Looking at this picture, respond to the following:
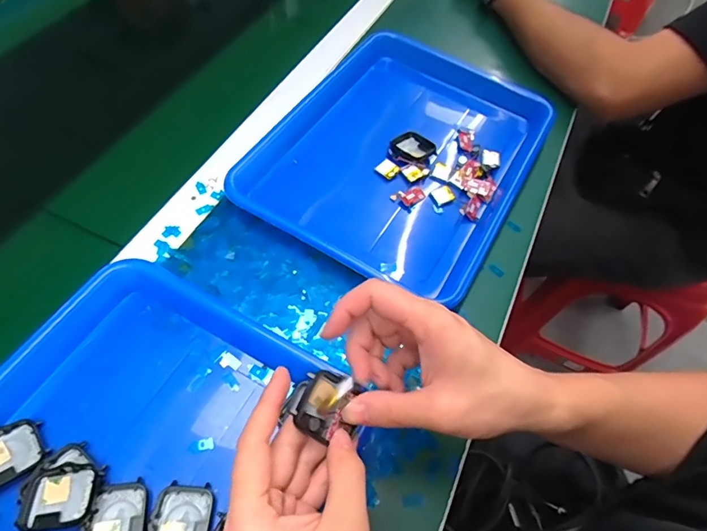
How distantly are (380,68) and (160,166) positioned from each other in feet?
1.127

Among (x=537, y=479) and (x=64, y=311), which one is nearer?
(x=64, y=311)

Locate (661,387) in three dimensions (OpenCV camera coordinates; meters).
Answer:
(0.222, 0.088, 0.327)

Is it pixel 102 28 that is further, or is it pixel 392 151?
pixel 102 28

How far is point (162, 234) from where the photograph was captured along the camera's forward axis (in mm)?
422

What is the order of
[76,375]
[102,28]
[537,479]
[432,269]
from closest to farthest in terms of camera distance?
[76,375], [432,269], [537,479], [102,28]

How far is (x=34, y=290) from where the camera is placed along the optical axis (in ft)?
2.022

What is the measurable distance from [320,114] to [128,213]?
0.339m

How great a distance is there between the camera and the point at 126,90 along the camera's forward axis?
1203 mm

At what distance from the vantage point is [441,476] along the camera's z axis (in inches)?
13.26

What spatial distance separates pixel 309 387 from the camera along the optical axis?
264 millimetres

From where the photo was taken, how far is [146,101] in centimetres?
124.4

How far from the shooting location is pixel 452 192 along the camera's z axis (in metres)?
0.476

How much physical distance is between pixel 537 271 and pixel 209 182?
22.81 inches

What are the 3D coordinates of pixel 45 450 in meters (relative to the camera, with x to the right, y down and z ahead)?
(-0.213, 0.128, 0.313)

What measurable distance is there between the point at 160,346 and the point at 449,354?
233 mm

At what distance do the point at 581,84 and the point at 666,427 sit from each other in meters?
0.414

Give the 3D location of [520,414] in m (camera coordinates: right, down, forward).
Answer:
(0.096, 0.086, 0.261)

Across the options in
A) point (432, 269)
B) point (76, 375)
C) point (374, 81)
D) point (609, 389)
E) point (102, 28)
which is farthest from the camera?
point (102, 28)

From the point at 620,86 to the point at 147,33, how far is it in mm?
1112

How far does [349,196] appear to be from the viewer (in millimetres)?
469

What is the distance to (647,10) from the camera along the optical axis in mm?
2078

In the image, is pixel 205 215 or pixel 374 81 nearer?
pixel 205 215
